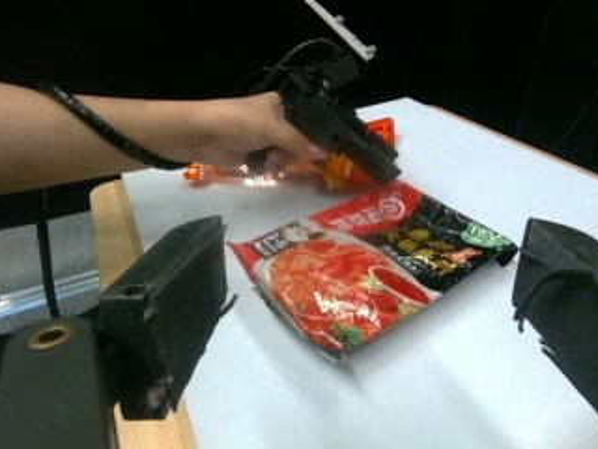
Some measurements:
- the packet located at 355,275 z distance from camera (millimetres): 312
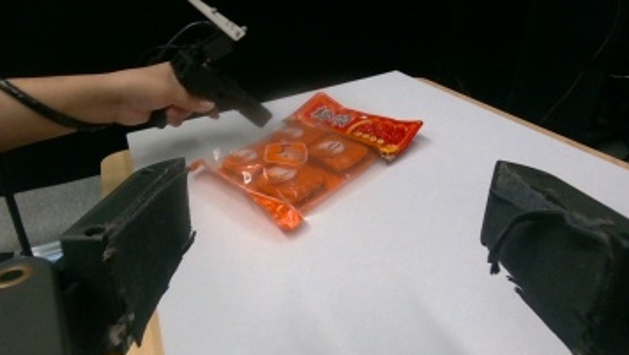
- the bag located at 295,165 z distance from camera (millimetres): 447
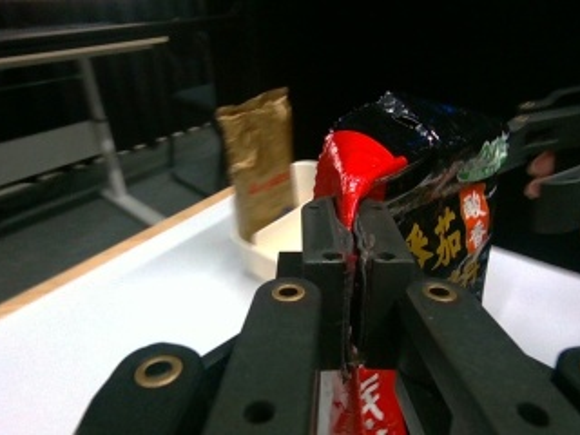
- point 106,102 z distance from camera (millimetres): 2182
